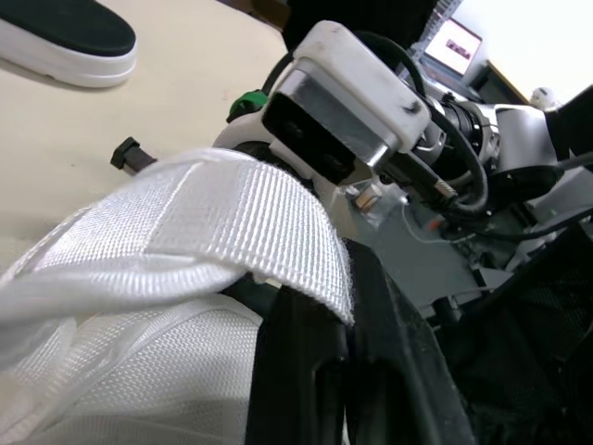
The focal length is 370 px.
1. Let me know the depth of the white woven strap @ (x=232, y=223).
6.3 cm from the camera.
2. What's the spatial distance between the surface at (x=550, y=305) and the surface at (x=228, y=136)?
Roughly 47.8 cm in a straight line.
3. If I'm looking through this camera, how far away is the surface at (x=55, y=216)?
It's roughly 17.8 cm from the lens.
